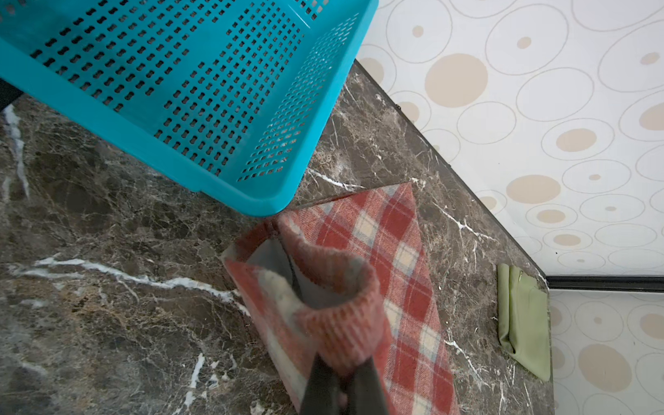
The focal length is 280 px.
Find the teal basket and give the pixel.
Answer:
[249,197]

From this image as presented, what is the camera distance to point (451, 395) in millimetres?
460

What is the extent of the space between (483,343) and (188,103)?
64.2cm

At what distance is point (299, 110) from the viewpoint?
0.960 feet

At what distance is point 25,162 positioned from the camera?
220 mm

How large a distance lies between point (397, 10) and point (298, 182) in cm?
35.0

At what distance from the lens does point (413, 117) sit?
22.60 inches

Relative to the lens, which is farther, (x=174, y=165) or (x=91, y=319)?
(x=91, y=319)

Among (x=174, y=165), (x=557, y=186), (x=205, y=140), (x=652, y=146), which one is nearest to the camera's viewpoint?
(x=174, y=165)

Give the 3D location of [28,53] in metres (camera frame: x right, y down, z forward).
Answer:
(-0.246, -0.118, 0.227)

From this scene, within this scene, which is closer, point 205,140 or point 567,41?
point 205,140

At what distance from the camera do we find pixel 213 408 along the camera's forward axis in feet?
0.885

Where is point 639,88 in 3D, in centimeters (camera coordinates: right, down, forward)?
(46.1, -16.7, 38.8)

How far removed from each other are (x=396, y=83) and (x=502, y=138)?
242 mm

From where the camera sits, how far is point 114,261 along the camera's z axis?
24.3 centimetres

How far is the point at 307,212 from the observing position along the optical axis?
1.160 feet

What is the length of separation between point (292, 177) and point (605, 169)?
0.635 m

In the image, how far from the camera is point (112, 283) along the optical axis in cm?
24.0
